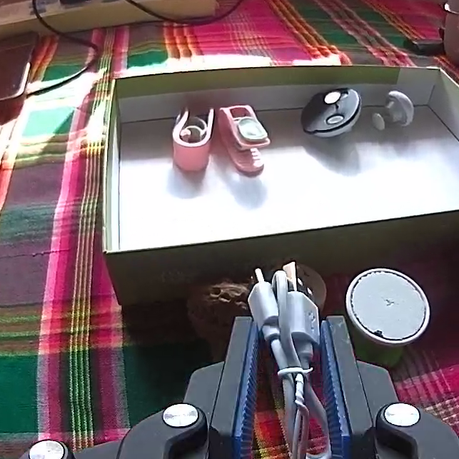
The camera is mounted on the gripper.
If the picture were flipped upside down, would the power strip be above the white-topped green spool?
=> No.
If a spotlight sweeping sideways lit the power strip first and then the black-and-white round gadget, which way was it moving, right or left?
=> Right.
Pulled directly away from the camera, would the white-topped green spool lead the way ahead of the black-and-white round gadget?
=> No.
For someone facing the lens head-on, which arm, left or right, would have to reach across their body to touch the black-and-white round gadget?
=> Right.
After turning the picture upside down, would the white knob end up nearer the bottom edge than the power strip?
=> No.
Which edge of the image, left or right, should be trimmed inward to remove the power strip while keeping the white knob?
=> Left.
